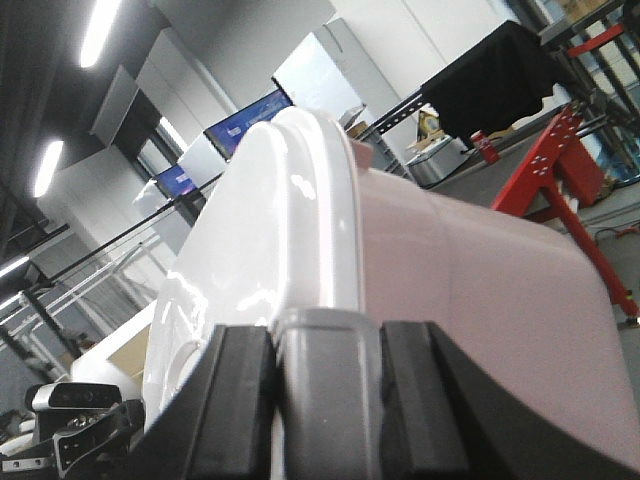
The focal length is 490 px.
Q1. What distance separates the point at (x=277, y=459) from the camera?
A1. 9.7 centimeters

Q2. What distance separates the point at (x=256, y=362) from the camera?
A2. 9.1 centimeters

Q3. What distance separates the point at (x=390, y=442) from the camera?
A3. 8.4 centimeters

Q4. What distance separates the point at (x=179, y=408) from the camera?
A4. 8.1 centimeters

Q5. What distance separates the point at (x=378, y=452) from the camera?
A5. 9.3 centimeters

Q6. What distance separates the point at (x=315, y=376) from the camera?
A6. 9.9 centimeters

